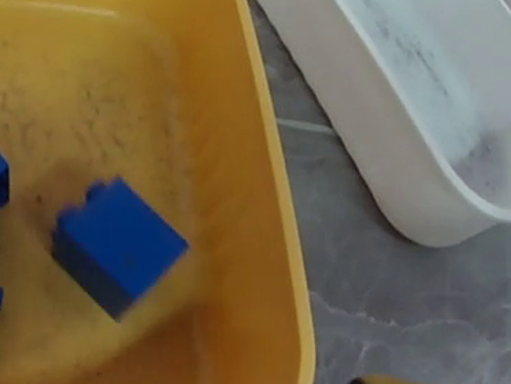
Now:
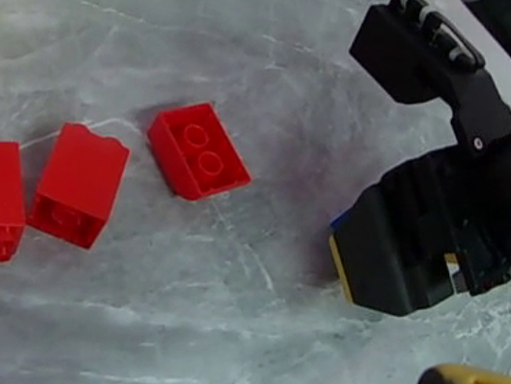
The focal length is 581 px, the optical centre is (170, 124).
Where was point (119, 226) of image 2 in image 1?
out of view
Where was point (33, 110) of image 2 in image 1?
out of view
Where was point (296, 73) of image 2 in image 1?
out of view
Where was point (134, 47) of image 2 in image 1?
[387, 368]
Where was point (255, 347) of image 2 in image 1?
out of view
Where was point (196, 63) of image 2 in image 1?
[445, 372]
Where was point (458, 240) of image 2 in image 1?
out of view
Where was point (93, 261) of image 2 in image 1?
out of view
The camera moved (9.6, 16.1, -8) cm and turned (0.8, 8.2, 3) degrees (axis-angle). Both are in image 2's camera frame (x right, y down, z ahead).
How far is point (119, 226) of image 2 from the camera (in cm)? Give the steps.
Match in image 1: out of view, so can't triangulate
Estimated depth ≈ 26.8 cm
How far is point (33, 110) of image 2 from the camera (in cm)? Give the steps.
Match in image 1: out of view, so can't triangulate
Estimated depth ≈ 28.5 cm
